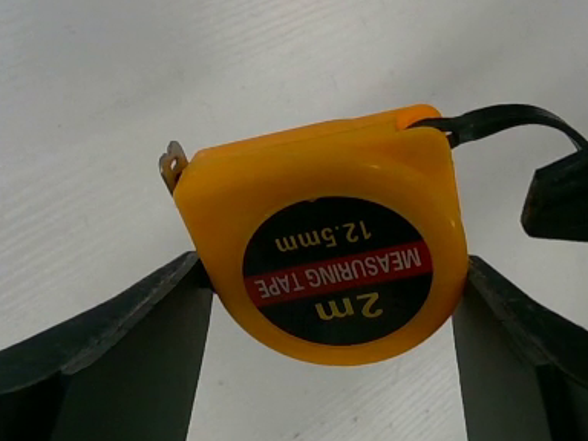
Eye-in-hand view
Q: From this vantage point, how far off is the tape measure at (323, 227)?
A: 4.7 inches
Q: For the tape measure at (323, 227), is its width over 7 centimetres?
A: No
